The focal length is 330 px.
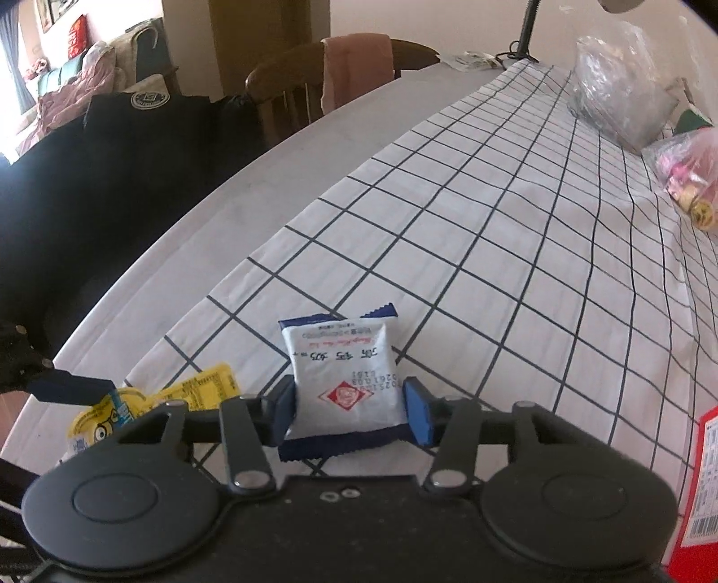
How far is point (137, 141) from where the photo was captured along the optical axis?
40.9 centimetres

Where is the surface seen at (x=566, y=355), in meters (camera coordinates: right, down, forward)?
(0.135, 0.031, 0.179)

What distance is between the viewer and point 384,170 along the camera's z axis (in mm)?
279

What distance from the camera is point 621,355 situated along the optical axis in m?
0.176

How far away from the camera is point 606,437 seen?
0.482ft

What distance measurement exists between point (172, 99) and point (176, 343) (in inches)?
20.17

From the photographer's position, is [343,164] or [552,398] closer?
[552,398]

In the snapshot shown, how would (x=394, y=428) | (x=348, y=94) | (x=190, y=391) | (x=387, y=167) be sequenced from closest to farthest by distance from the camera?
(x=394, y=428) → (x=190, y=391) → (x=387, y=167) → (x=348, y=94)

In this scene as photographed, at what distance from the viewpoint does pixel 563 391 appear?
0.544 feet

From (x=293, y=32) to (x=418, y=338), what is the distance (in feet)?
8.565

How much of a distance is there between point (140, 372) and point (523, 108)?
1.900ft

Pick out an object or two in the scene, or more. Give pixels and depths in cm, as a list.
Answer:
- white-and-blue snack packet [343,381]: 13.9 cm

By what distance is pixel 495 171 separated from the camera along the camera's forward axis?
287 millimetres

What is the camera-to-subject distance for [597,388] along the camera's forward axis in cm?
16.5

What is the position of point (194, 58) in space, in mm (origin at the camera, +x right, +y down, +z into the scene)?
(-875, -1359, 1300)

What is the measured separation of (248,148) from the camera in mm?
524

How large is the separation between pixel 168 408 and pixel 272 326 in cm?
11.2

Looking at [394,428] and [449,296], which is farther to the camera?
[449,296]
